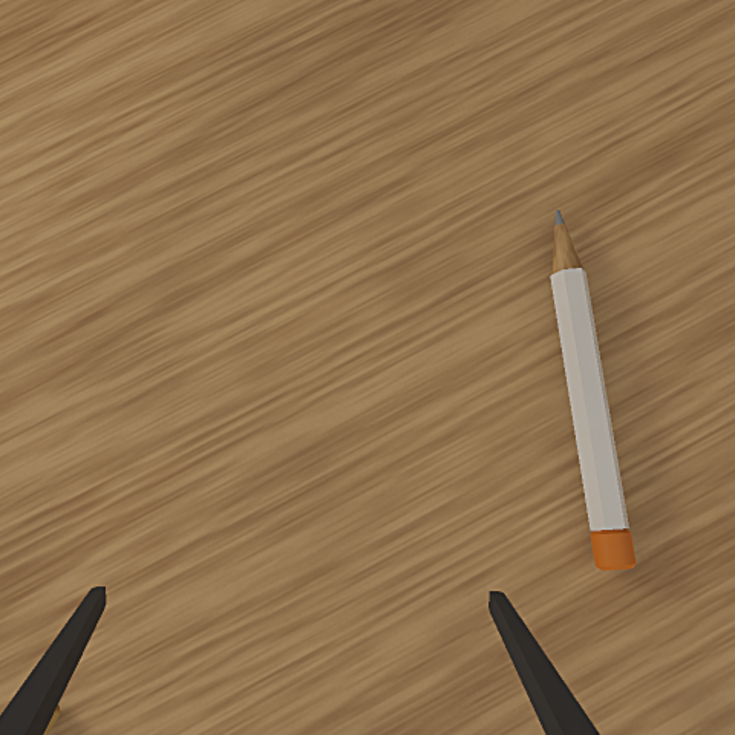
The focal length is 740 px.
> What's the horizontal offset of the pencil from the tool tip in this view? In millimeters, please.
right 73 millimetres
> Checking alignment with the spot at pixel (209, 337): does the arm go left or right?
left
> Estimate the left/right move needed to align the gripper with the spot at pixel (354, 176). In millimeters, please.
right 16 millimetres
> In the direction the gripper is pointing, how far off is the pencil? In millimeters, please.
27 millimetres
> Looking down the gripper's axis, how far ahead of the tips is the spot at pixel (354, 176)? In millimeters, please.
68 millimetres
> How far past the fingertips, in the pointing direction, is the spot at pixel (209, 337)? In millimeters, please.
50 millimetres
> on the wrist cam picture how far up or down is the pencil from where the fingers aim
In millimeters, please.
up 37 millimetres
